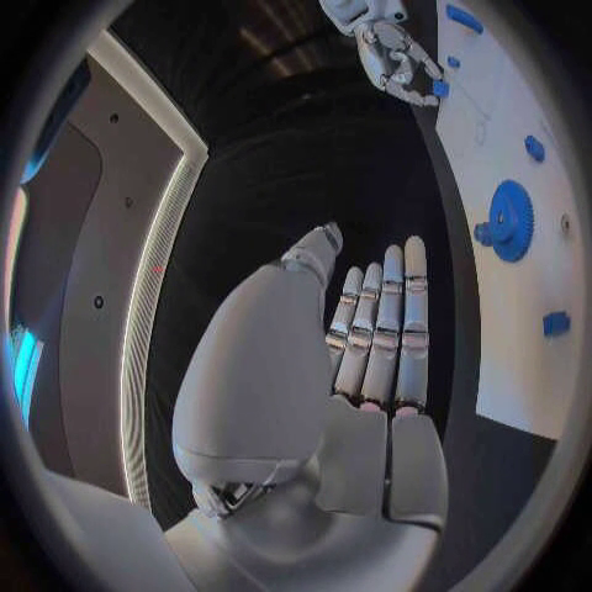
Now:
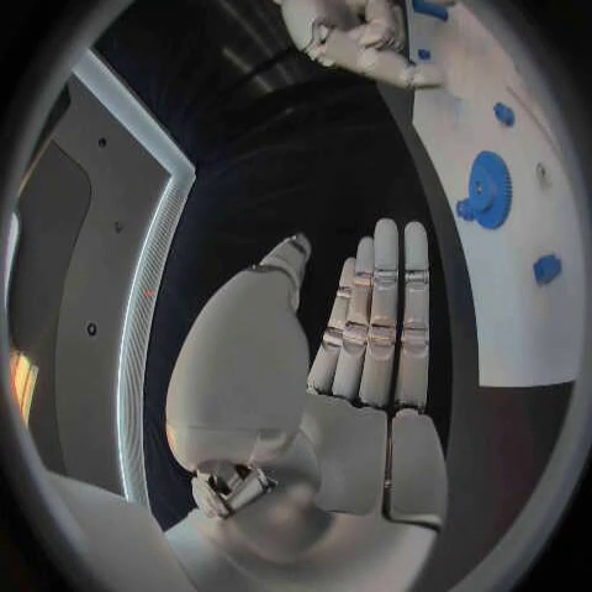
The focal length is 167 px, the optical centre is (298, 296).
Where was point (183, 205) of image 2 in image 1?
[194, 183]
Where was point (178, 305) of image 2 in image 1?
[185, 283]
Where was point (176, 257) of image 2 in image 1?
[186, 235]
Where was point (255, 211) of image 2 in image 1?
[268, 196]
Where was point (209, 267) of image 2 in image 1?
[218, 247]
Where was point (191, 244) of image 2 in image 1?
[201, 224]
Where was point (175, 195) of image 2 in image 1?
[187, 173]
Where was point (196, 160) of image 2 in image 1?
[209, 139]
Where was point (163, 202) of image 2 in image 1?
[174, 179]
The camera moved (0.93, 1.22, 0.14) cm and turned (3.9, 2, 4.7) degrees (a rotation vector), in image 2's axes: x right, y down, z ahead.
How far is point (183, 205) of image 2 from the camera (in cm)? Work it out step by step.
In image 1: (194, 183)
Lens distortion: too large to triangulate
Depth by eye ~ 131.5 cm
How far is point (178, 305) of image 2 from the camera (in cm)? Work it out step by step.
In image 1: (185, 283)
Lens distortion: too large to triangulate
Depth by eye ~ 86.5 cm
